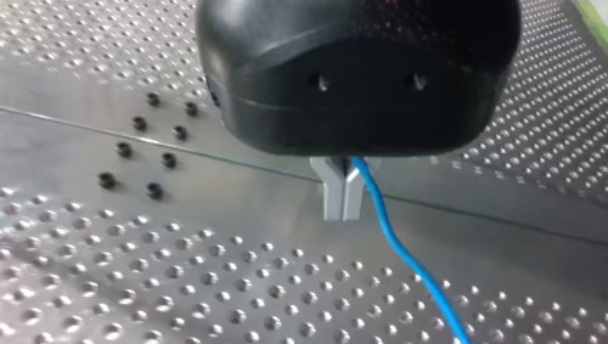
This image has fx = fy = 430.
Relative to the camera, is the spot at pixel (418, 293) nearer than the spot at pixel (534, 168)?
A) Yes
B) No
A
Relative to the camera, is the spot at pixel (329, 242) nearer than the spot at pixel (320, 324)?
A) No
B) Yes
A
Relative to the camera, is the spot at pixel (184, 298) nearer than the spot at pixel (567, 304)?
A) Yes
B) No
A
Estimate the distance that separates the spot at pixel (320, 324) and the spot at pixel (418, 293).
A) 7.1 centimeters
B) 3.7 centimeters
C) 26.1 centimeters
D) 13.6 centimeters
A
